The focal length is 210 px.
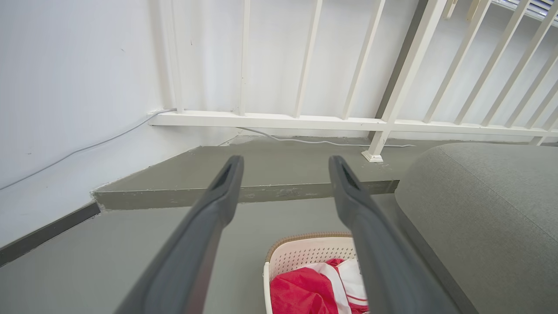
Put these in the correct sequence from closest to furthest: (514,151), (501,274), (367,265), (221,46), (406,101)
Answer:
(367,265), (501,274), (514,151), (221,46), (406,101)

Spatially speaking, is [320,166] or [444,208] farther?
[320,166]

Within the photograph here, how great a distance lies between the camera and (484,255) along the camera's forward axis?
420 millimetres

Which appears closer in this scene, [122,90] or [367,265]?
[367,265]

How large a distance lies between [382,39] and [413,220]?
76.4 cm

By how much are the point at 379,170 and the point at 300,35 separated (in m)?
0.641

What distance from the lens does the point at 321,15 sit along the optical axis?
0.824m

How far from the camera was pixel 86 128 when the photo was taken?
1.687 ft

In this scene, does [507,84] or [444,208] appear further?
[507,84]

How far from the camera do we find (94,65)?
18.74 inches

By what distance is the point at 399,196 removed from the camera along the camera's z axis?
676mm

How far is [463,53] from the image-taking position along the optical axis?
29.59 inches

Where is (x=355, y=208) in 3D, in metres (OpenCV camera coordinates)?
(0.028, 0.021, 0.077)

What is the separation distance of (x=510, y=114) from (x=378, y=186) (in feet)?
2.888

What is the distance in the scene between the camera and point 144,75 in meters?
0.581

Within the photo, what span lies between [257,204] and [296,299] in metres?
0.347

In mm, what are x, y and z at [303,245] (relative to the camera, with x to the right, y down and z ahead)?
(60, 224, 495)

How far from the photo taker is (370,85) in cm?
104.2

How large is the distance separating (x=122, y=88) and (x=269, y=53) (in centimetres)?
54.3

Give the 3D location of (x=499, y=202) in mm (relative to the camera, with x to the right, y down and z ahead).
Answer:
(469, 112, 423)

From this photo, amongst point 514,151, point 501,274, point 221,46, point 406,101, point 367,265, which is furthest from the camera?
point 406,101

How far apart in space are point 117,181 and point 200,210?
2.410 ft

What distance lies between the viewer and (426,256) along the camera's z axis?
584 millimetres
